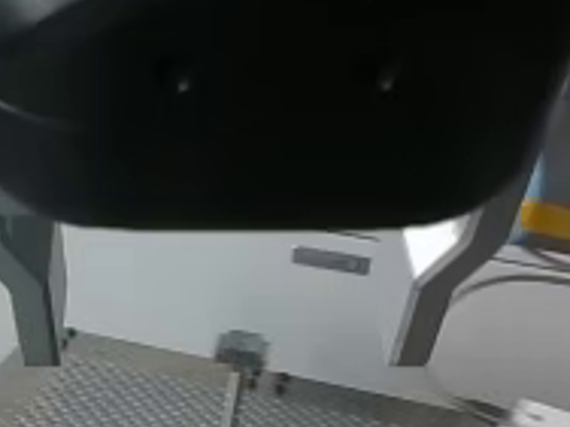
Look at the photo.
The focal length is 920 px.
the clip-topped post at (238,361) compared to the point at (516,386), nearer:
the clip-topped post at (238,361)
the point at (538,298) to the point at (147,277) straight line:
2 feet
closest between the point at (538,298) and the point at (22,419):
the point at (22,419)
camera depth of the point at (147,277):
5 feet
